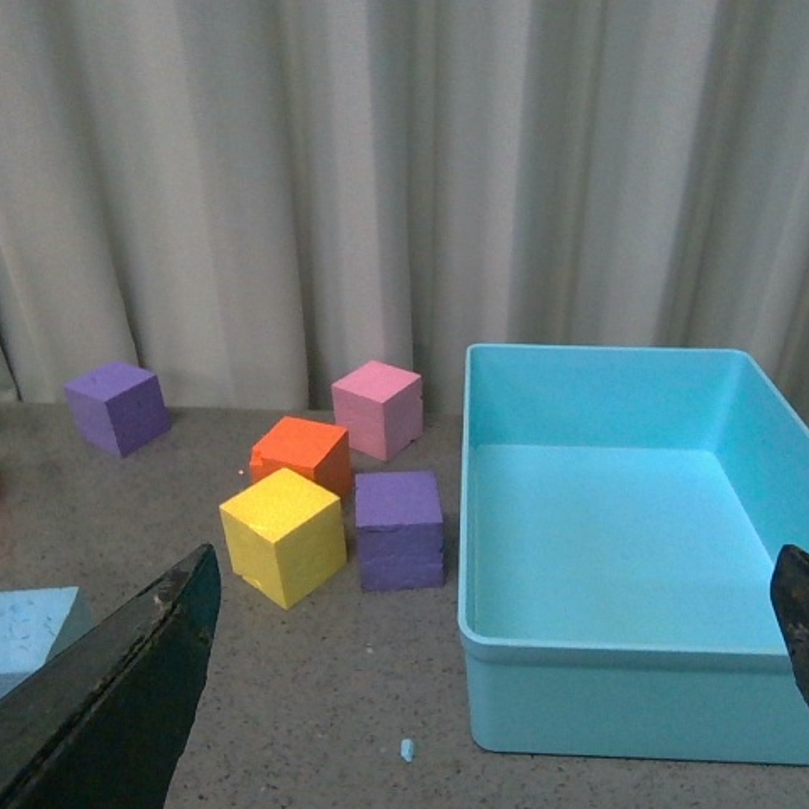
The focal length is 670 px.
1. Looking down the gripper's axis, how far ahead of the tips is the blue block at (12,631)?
183 mm
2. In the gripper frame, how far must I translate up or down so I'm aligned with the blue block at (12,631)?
221 mm down
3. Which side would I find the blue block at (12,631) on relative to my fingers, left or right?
left
